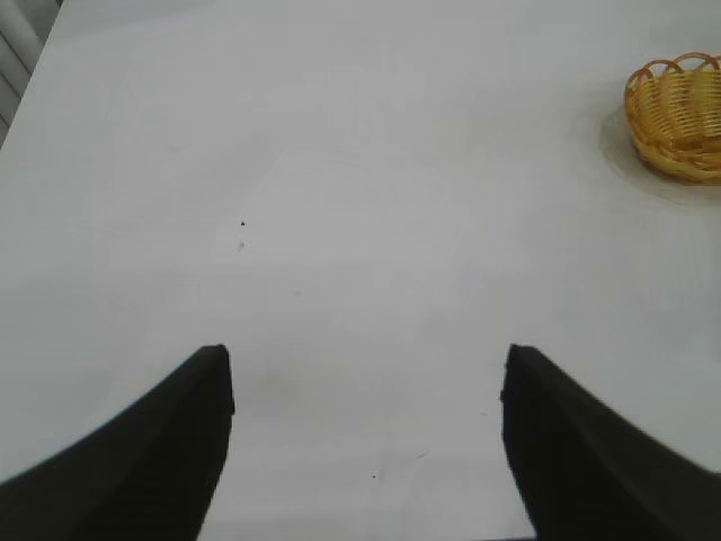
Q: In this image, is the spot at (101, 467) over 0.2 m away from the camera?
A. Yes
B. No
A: B
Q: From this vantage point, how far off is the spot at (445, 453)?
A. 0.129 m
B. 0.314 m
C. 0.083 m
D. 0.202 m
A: B
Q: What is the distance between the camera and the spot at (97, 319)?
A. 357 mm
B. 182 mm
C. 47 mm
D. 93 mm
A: A
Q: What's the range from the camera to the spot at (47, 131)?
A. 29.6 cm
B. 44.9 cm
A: B
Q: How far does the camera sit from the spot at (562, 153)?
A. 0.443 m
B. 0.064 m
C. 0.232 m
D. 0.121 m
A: A
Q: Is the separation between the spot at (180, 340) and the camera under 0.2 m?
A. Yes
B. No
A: B
